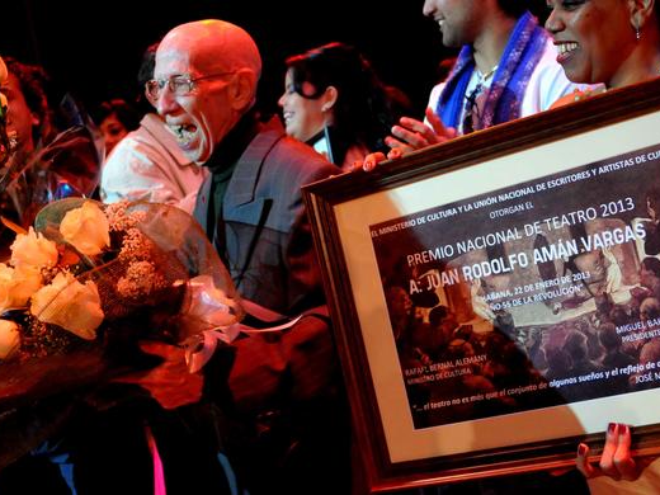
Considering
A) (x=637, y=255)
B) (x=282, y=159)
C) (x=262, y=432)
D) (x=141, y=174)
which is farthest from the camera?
(x=141, y=174)

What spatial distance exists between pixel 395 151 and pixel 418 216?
0.24 meters

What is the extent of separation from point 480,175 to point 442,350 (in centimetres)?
33

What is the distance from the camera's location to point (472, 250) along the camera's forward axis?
1.87 meters

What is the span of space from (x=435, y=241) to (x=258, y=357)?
19.4 inches

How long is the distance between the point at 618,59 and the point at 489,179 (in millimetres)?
581

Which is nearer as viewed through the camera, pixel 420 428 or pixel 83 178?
pixel 420 428

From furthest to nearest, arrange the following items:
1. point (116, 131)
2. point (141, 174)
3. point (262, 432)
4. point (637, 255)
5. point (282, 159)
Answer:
point (116, 131)
point (141, 174)
point (282, 159)
point (262, 432)
point (637, 255)

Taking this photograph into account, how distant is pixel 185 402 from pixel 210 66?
1.19m

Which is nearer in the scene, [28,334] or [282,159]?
[28,334]

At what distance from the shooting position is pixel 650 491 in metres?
2.18

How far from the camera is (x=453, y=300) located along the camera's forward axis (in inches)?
74.4

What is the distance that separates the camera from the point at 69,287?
5.86 ft

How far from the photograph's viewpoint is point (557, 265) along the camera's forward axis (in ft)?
5.89

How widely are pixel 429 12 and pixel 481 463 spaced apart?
6.00ft

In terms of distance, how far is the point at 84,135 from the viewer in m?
2.69

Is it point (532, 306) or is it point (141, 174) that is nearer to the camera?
point (532, 306)

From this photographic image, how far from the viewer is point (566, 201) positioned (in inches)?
70.5

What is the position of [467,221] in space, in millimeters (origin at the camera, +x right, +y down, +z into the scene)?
(248, -47, 1876)

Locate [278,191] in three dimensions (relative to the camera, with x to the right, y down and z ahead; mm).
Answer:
(-129, -142, 2609)

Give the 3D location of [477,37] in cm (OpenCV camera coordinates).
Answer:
(46, -65, 324)

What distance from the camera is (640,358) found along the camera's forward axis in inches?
68.0

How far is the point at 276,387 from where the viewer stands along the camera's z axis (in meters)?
2.19
